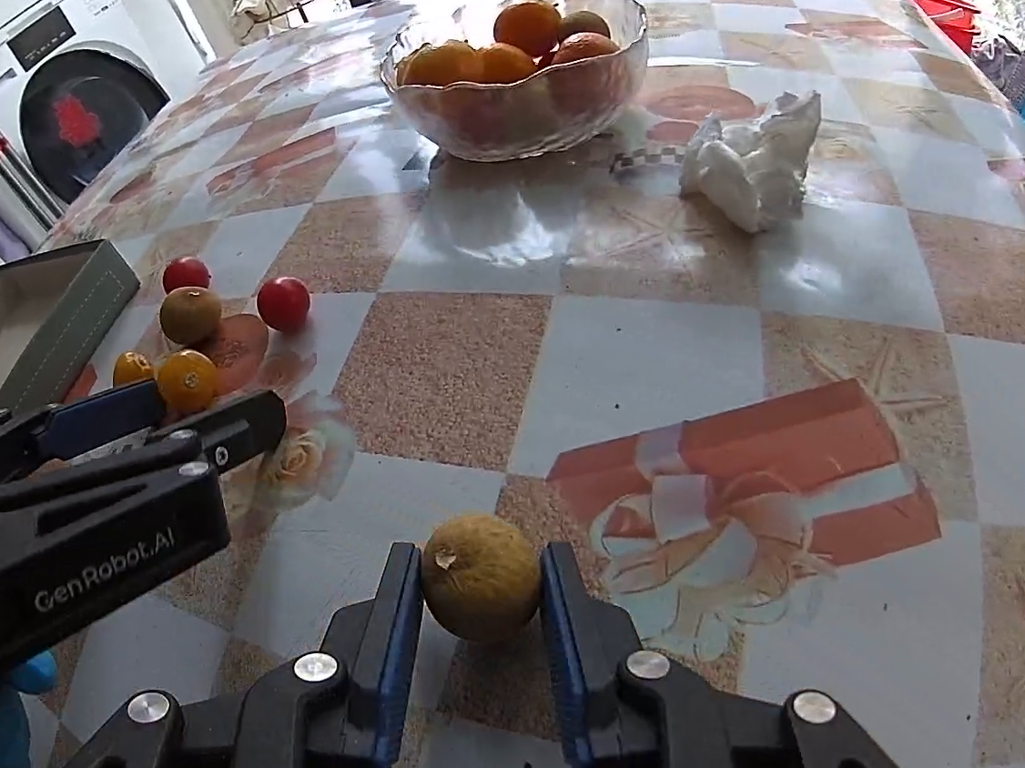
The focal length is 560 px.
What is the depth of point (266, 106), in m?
0.368
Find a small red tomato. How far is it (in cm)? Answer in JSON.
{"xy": [281, 298], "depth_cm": 19.0}
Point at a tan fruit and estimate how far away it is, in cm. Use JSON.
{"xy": [479, 564], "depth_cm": 10.5}
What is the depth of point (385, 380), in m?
0.176
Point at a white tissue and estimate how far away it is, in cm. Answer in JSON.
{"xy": [752, 166], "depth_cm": 15.5}
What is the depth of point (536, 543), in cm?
13.4
